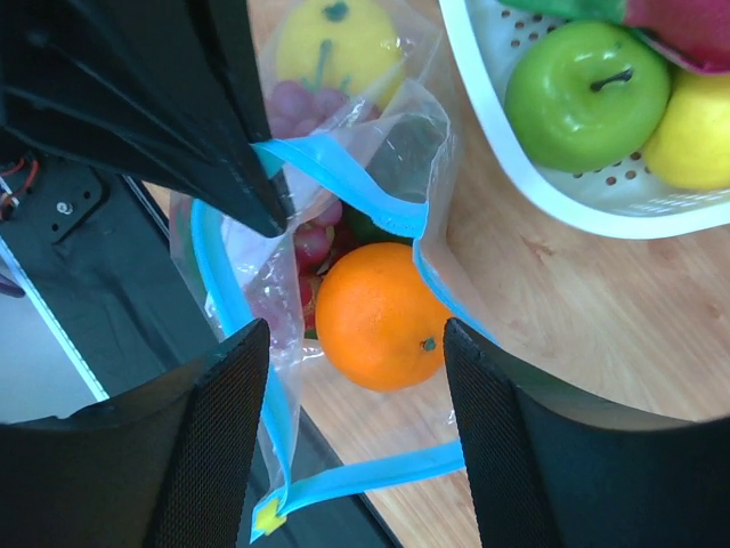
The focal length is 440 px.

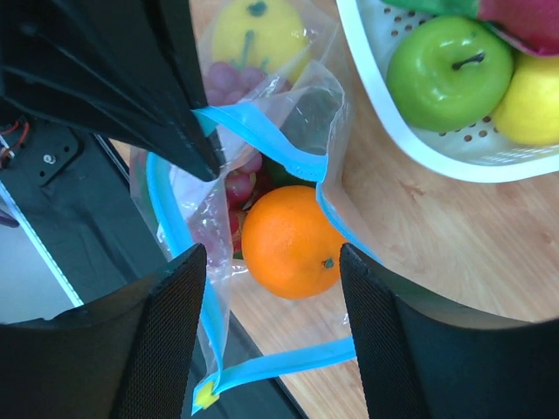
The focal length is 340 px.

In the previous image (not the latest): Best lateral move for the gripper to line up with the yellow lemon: right.
